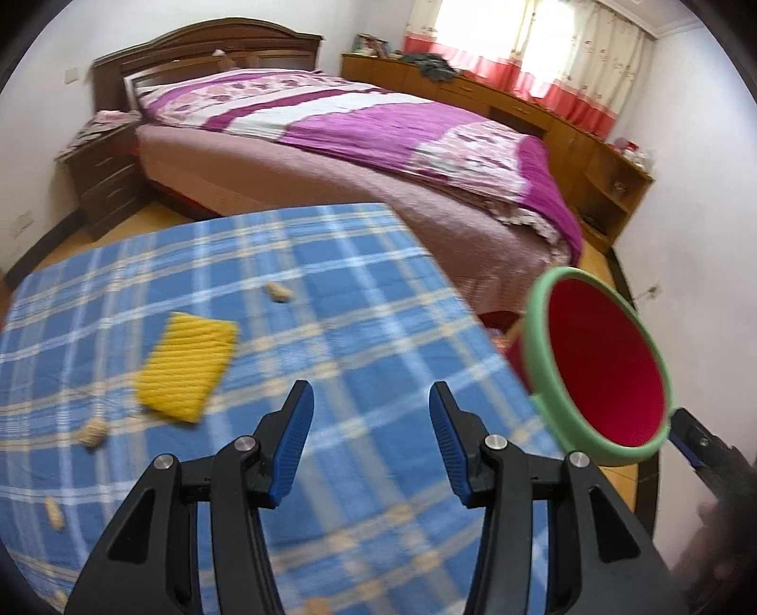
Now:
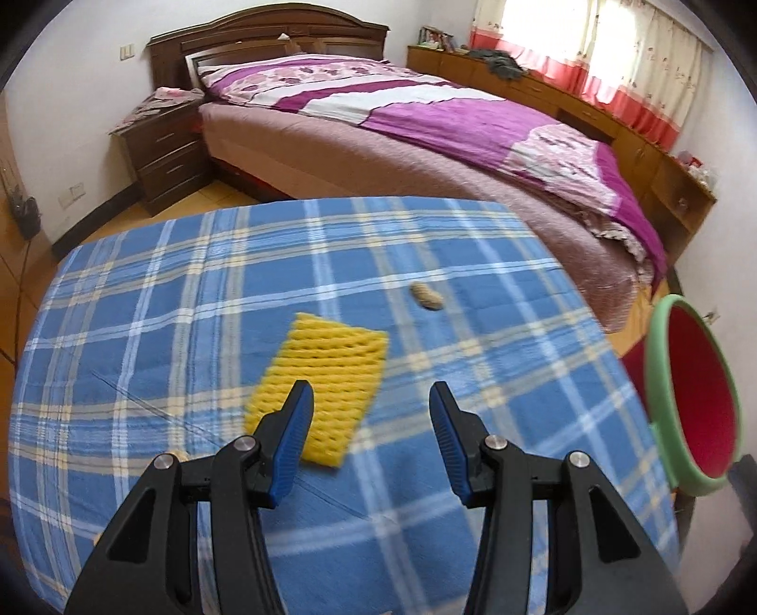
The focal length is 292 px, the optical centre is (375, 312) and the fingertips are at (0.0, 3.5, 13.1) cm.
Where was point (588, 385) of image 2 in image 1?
[440, 359]
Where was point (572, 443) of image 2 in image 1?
[411, 412]
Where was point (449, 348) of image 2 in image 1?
[290, 332]
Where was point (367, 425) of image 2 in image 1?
[221, 392]
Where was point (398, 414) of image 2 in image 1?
[244, 384]
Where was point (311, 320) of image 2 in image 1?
[181, 317]
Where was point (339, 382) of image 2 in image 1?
[195, 360]
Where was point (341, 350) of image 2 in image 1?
[200, 337]
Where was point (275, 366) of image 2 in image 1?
[154, 351]
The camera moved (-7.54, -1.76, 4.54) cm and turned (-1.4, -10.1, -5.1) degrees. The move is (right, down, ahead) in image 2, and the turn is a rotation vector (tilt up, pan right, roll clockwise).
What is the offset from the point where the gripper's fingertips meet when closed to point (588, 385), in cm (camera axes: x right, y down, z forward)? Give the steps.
Match in image 1: (440, 359)
Lens distortion: too large to triangulate
Estimated depth ≈ 17.4 cm
Right of the camera ≈ 16.4 cm
Down from the camera ≈ 5.6 cm
Offset = (right, down, depth) - fingertips = (16.4, 5.6, 17.4) - (0.0, 3.5, 13.1) = (16.4, 2.1, 4.3) cm
Between the fingers? no
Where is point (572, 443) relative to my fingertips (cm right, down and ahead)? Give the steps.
Match in image 1: (411, 412)
Lens distortion: too large to triangulate
Estimated depth ≈ 14.6 cm
Right of the camera ≈ 13.1 cm
Down from the camera ≈ 8.7 cm
Offset = (right, down, depth) - fingertips = (13.1, 8.7, 14.6) - (0.0, 3.5, 13.1) = (13.1, 5.2, 1.5) cm
Between the fingers? no
